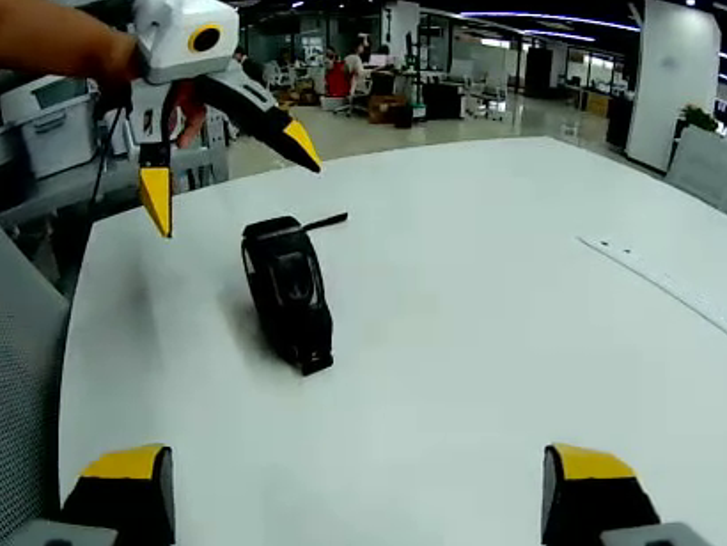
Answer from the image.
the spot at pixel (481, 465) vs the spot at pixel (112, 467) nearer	the spot at pixel (112, 467)
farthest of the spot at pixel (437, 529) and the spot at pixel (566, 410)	the spot at pixel (566, 410)
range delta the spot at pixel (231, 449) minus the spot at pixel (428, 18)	-191.8in
